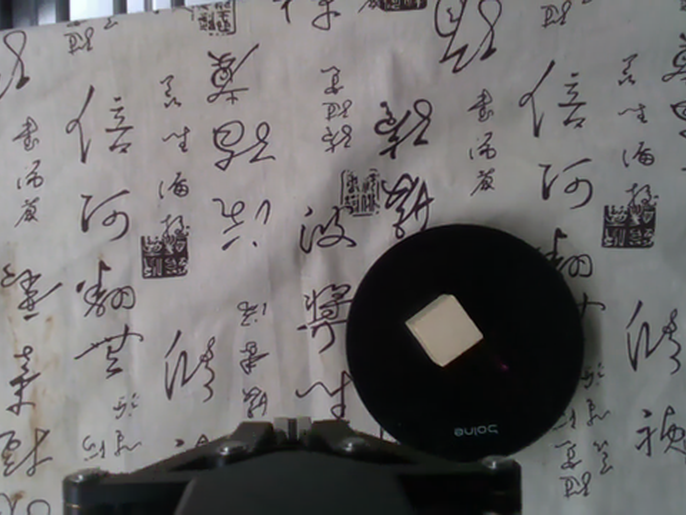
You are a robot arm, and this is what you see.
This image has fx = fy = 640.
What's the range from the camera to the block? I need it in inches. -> Around 15.2in.
